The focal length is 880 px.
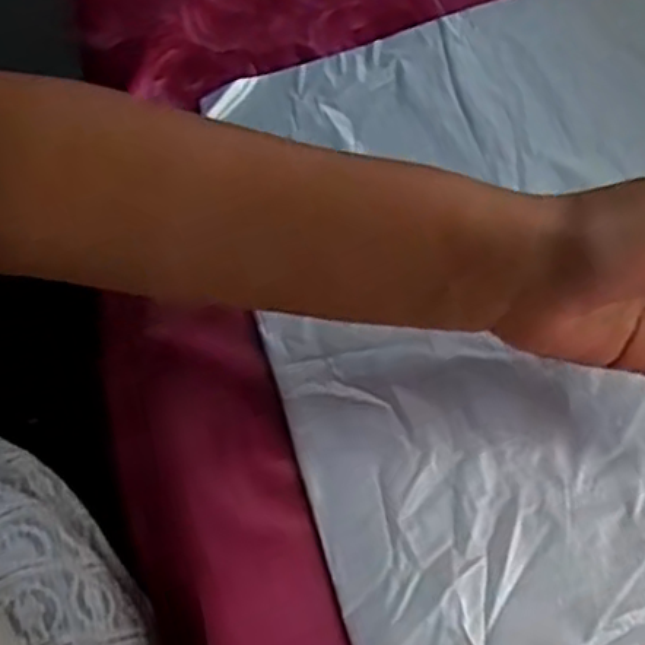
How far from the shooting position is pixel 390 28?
48.1 cm

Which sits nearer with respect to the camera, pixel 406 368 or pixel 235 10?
pixel 406 368

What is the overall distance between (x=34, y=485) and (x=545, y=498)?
9.38 inches

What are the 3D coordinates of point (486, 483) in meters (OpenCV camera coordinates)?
(0.071, 0.066, 0.389)

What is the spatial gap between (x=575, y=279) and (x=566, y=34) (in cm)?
23.2

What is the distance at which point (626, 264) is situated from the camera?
0.285 meters

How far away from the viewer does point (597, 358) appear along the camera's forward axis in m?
0.326

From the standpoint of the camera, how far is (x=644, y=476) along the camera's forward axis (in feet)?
1.254

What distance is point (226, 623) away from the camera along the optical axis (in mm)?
380

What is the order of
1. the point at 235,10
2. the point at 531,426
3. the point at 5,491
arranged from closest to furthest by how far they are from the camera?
1. the point at 531,426
2. the point at 5,491
3. the point at 235,10

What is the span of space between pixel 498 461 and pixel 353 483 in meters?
0.063

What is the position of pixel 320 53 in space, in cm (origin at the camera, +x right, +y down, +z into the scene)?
(-0.1, -15.3, 47.9)

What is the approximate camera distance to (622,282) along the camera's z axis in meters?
0.294

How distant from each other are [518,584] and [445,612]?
31 millimetres

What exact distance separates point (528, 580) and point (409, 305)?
140 millimetres

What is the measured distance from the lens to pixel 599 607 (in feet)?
1.211

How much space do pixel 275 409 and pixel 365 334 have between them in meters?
0.052

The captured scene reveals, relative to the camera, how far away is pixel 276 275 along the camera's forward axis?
30.6 cm

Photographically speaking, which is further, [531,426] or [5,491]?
[5,491]

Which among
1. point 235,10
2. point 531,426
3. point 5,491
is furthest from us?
point 235,10

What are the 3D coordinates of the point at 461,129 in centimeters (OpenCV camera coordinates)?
(7.4, -10.3, 45.1)

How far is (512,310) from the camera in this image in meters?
0.296
